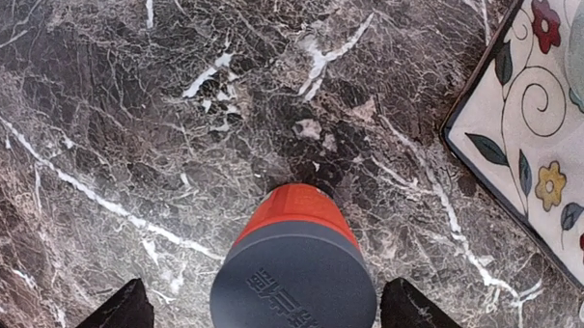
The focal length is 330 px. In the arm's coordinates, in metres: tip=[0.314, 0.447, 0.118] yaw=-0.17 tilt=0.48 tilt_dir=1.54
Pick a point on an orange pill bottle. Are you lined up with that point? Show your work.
Orange pill bottle: at (294, 223)
Spot straight below the gripper: (267, 299)
Gap right in the picture: about 0.008 m
Gap up in the picture: about 0.025 m
Picture right, in the arm's axes = (cos(yaw), sin(yaw)) = (cos(-0.17), sin(-0.17)) = (0.986, -0.169)
Picture up, in the arm's axes = (-sin(yaw), cos(yaw)) = (0.169, 0.986)
Move = gap right * picture right + gap up * picture up = 0.008 * (0.986, -0.169) + 0.025 * (0.169, 0.986) = (0.012, 0.023) m
New position = tip + move = (0.314, 0.447) + (0.012, 0.023) = (0.326, 0.470) m
Distance to move = sqrt(0.012^2 + 0.023^2) = 0.026 m
Lined up (within 0.02 m)? 0.026 >= 0.02, so no
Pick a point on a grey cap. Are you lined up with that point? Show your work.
Grey cap: at (293, 287)
Spot straight below the gripper: (267, 299)
Gap right in the picture: about 0.008 m
Gap up in the picture: about 0.007 m
Picture right, in the arm's axes = (cos(yaw), sin(yaw)) = (cos(-0.17), sin(-0.17)) = (0.986, -0.169)
Picture up, in the arm's axes = (-sin(yaw), cos(yaw)) = (0.169, 0.986)
Move = gap right * picture right + gap up * picture up = 0.008 * (0.986, -0.169) + 0.007 * (0.169, 0.986) = (0.009, 0.006) m
New position = tip + move = (0.314, 0.447) + (0.009, 0.006) = (0.323, 0.453) m
Distance to move = sqrt(0.009^2 + 0.006^2) = 0.011 m
Lined up (within 0.02 m)? 0.011 < 0.02, so yes
